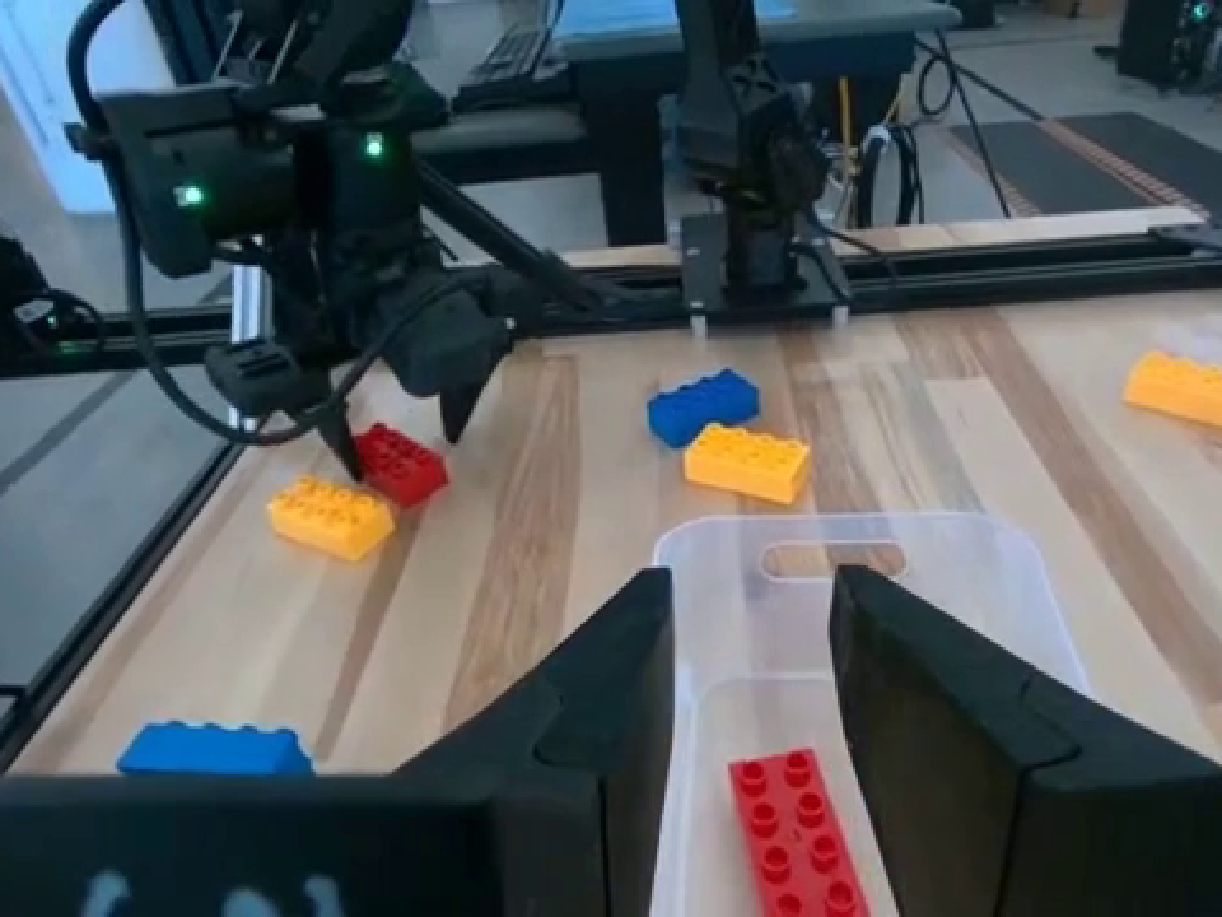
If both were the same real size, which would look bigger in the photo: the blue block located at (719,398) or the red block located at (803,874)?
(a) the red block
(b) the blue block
a

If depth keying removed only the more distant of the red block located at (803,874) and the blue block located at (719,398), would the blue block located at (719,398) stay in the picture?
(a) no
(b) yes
a

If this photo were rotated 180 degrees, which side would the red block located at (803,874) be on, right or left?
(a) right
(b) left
b

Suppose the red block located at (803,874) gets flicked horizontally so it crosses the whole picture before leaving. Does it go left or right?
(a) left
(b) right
a

